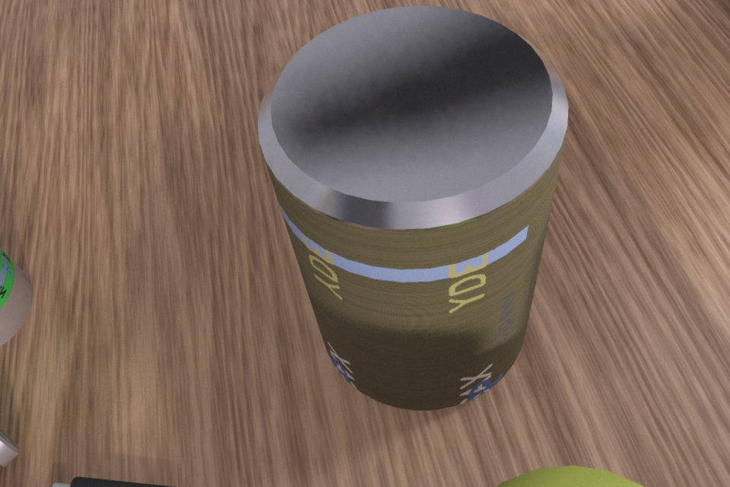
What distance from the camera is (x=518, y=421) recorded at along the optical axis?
0.735 ft

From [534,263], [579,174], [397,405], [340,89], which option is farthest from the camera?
[579,174]

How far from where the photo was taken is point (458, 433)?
224mm

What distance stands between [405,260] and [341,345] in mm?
64

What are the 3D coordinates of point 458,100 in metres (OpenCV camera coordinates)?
(0.022, -0.033, 0.157)

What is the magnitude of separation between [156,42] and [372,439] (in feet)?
0.81

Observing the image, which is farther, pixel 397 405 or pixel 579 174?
pixel 579 174

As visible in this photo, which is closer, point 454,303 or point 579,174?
point 454,303

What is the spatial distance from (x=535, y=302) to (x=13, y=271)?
0.650 feet

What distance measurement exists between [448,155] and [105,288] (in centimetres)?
17.8

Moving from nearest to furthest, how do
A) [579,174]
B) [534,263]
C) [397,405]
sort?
[534,263] < [397,405] < [579,174]

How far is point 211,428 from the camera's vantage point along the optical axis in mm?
233

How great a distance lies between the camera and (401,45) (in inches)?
6.69

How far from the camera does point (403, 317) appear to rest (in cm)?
17.3

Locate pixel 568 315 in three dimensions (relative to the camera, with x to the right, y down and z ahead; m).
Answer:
(0.073, 0.026, 0.244)

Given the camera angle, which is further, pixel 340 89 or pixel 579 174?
pixel 579 174

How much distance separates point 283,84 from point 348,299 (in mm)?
56

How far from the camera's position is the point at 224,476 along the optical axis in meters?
0.22

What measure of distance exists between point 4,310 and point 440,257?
18.5 cm

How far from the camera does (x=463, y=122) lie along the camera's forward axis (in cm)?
15.3

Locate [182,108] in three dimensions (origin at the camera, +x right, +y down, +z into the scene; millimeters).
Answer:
(-88, -65, 328)

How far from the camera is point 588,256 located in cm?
25.8

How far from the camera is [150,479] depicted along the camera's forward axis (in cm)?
22.5
